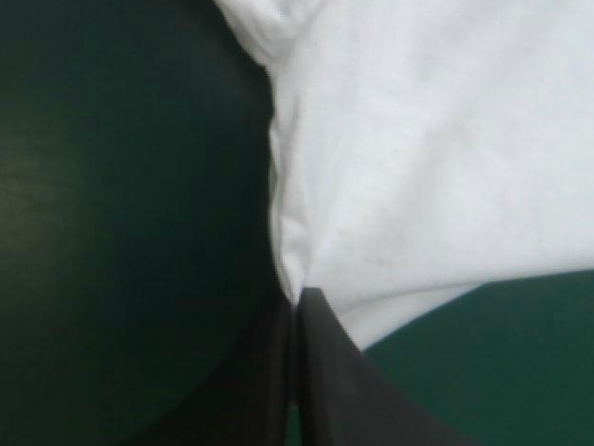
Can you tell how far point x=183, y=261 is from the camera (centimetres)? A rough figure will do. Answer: approximately 14 cm
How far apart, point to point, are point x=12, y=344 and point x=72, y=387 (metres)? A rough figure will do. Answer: approximately 0.02 m
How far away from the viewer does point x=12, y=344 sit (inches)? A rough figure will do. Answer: approximately 5 in
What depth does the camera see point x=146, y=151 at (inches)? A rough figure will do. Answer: approximately 5 in
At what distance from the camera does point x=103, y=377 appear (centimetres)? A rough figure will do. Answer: approximately 14 cm
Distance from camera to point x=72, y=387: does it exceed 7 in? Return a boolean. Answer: false
